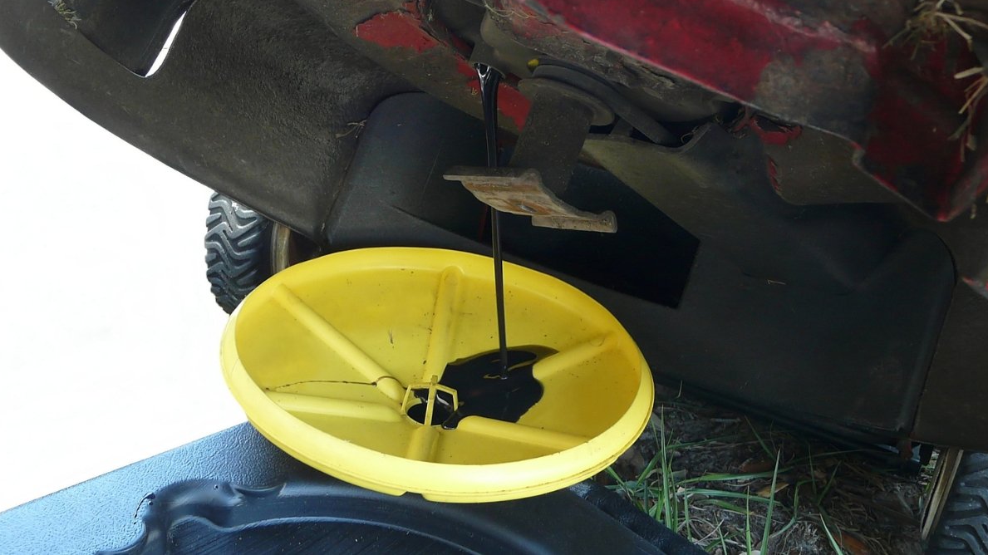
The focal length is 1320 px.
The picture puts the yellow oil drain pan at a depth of 1.50 m.
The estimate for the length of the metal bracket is 0.15 m.
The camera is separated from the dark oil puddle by 1.44 m.
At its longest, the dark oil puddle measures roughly 0.17 m.
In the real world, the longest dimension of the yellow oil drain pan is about 0.47 m.
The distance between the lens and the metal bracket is 1.07 m.
